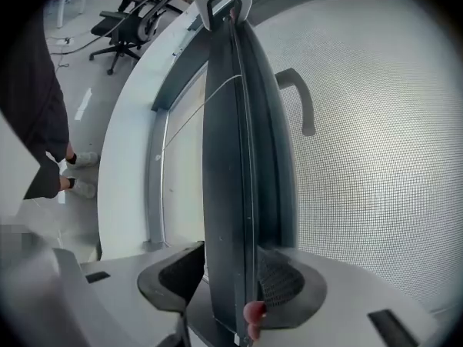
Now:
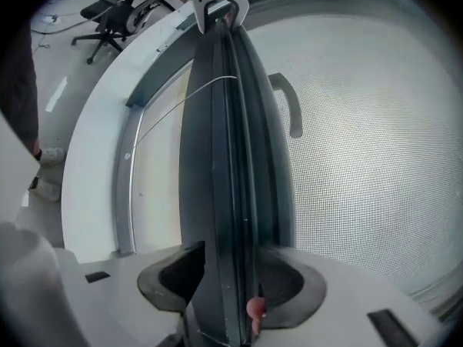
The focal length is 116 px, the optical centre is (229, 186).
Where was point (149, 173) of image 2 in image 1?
[178, 171]
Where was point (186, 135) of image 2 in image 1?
[206, 139]
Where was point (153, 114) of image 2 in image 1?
[177, 116]
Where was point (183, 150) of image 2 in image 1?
[204, 153]
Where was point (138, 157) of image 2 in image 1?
[166, 157]
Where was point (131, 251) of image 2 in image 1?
[161, 241]
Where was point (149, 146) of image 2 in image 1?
[177, 147]
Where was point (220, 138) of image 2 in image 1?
[234, 142]
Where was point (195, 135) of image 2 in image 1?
[214, 139]
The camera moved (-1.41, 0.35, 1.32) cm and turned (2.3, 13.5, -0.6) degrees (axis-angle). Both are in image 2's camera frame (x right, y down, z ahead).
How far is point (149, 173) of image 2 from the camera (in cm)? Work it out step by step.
In image 1: (178, 171)
Lens distortion: too large to triangulate
Depth by eye ≈ 43.8 cm
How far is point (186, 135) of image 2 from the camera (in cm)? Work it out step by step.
In image 1: (206, 139)
Lens distortion: small
With the camera's turn undone = (206, 139) rotated by (-2.3, -13.5, 0.6) degrees = (177, 141)
Disparity in x = 177 - 186 = -9 px, too small to triangulate
Depth by eye ≈ 14.5 cm
